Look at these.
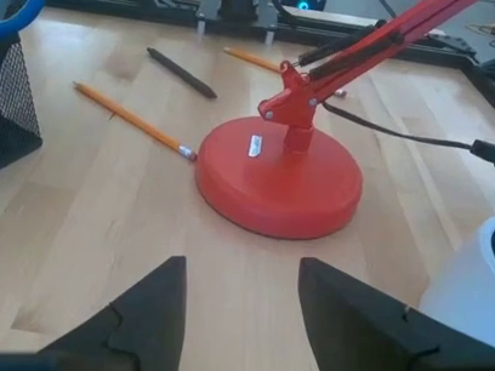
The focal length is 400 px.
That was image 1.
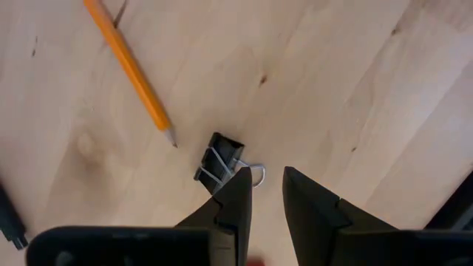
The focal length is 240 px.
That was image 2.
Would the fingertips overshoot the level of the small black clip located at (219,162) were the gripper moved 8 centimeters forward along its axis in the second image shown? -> Yes.
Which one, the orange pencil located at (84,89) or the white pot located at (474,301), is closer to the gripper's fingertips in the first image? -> white pot
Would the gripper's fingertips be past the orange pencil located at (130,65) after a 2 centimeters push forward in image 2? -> No.
